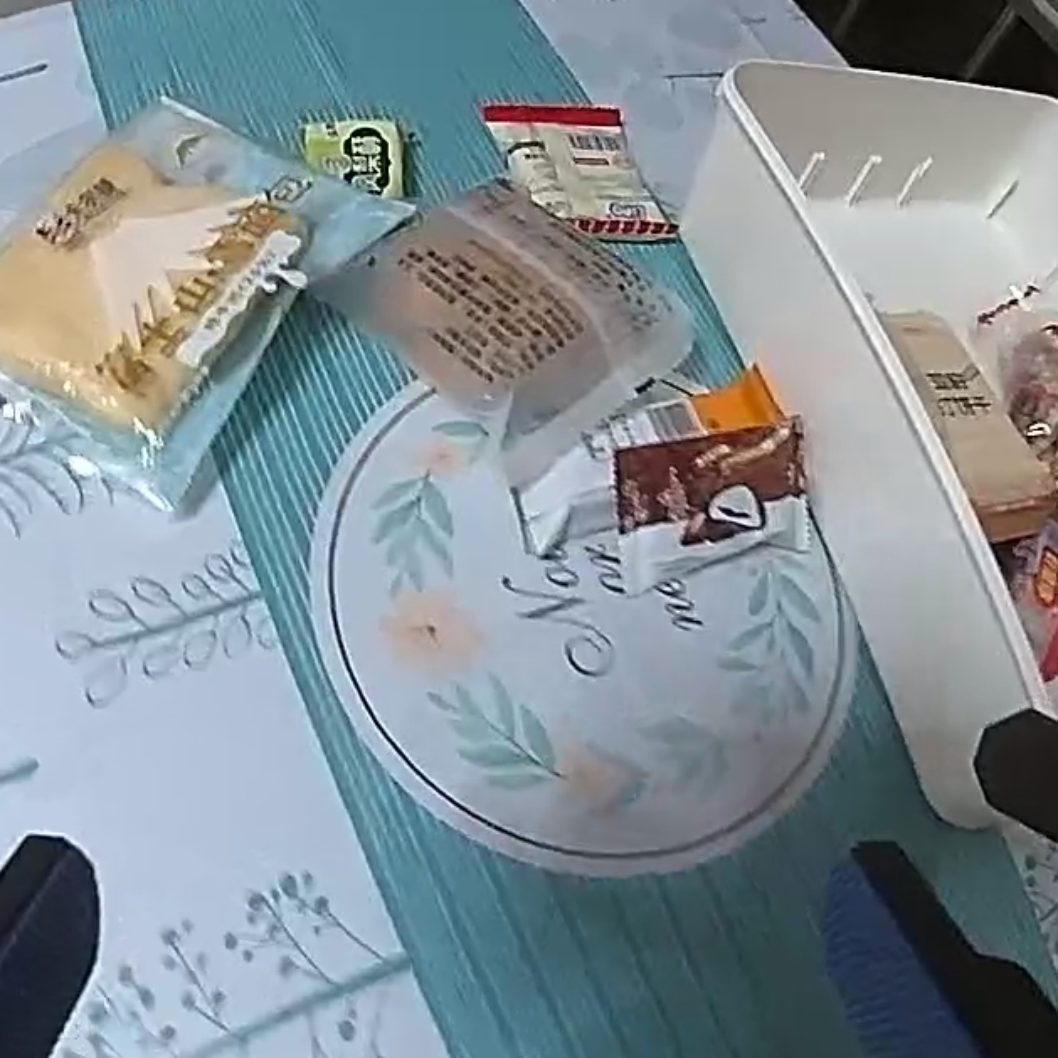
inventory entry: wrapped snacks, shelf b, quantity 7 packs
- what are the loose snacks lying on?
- a table with a teal and white patterned cover
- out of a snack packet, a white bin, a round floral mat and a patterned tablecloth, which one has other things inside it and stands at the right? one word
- bin
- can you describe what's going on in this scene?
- several wrapped snacks are spread over a table with a teal and white plant-patterned cover, some of them overlapping a round mat with flowers and leaves. a white plastic bin on the right holds more packets. dark gripper fingers show at the lower edges of the view.
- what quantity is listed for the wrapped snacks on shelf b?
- 7 packs
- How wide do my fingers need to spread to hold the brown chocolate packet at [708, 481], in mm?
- 47 millimeters wide.
